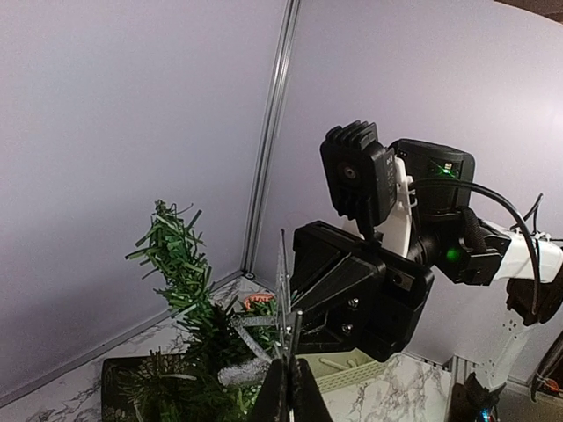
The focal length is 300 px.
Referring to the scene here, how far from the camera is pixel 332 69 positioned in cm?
71.3

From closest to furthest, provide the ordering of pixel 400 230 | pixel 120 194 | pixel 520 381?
pixel 400 230, pixel 120 194, pixel 520 381

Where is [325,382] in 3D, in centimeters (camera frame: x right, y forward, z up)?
(8.0, 54.2, -34.1)

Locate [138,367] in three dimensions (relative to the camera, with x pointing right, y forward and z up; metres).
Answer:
(-0.307, 0.506, -0.310)

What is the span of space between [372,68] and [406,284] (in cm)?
65.8

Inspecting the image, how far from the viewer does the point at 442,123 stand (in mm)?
609

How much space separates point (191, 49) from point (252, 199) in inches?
19.35

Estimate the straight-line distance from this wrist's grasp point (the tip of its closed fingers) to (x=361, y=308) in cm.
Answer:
8.7

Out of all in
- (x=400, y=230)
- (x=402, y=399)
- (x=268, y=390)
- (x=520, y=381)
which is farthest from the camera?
(x=520, y=381)

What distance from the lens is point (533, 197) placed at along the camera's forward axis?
0.53 metres

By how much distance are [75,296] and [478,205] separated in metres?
0.91

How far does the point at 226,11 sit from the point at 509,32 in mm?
658

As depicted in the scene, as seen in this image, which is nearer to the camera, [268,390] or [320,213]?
[268,390]

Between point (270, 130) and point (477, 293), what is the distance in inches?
28.71

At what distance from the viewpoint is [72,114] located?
1.228 feet

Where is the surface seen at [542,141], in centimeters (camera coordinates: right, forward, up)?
(58.3, 48.9, 17.1)

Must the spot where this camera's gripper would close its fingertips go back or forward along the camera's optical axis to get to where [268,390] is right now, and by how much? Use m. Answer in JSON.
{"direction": "back", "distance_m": 0.022}

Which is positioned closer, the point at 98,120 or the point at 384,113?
the point at 98,120

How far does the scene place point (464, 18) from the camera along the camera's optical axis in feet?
1.66

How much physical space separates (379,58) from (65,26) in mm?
672

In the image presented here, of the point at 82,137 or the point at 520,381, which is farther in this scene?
the point at 520,381

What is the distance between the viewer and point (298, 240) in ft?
0.69

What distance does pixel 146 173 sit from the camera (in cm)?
55.0

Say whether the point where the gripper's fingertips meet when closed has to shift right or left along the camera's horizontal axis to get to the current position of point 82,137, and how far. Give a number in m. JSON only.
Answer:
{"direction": "left", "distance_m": 0.344}

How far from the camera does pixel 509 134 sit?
530 mm

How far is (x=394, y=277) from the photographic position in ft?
0.56

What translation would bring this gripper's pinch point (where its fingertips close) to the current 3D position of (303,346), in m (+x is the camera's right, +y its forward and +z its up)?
(0.009, 0.072, -0.024)
